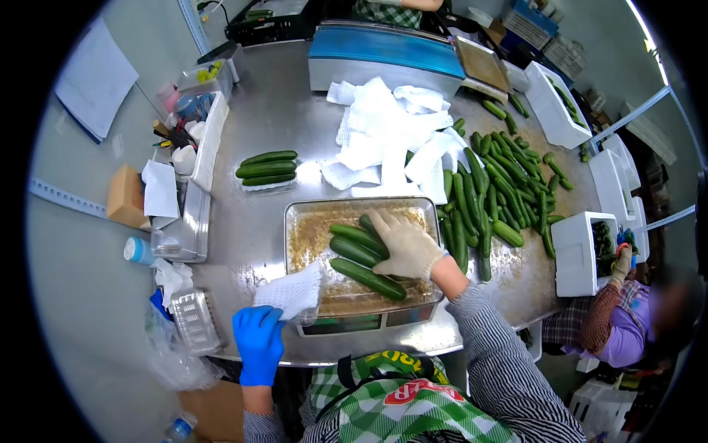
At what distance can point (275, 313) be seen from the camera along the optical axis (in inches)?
12.69

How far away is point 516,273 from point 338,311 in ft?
1.952

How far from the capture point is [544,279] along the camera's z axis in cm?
65.2

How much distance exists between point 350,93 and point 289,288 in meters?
0.580

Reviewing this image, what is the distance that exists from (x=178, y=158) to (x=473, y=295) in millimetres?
743

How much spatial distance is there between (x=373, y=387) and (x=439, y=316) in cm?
34.2

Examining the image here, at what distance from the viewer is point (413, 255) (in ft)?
1.198

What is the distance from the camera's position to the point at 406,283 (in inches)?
18.02

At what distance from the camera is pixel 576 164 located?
924mm

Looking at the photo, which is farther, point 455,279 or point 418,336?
point 418,336

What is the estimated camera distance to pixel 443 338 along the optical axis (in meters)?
0.548

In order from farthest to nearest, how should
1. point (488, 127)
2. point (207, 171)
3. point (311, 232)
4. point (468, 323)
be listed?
1. point (488, 127)
2. point (207, 171)
3. point (311, 232)
4. point (468, 323)

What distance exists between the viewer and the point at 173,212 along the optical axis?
36.5cm

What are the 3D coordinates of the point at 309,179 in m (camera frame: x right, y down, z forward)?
(-0.165, -0.123, 0.599)

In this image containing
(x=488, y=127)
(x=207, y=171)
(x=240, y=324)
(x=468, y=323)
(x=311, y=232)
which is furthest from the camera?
(x=488, y=127)

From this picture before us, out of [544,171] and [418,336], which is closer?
[418,336]

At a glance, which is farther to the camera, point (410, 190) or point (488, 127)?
point (488, 127)

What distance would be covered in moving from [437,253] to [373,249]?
0.131 metres

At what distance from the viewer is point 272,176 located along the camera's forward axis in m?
0.536

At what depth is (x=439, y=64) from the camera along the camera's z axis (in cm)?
56.5

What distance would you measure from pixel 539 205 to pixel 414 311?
0.635 metres

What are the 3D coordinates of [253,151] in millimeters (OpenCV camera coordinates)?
(-357, -225, 604)

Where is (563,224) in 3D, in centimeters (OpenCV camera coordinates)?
(79.0, 0.1, 66.6)
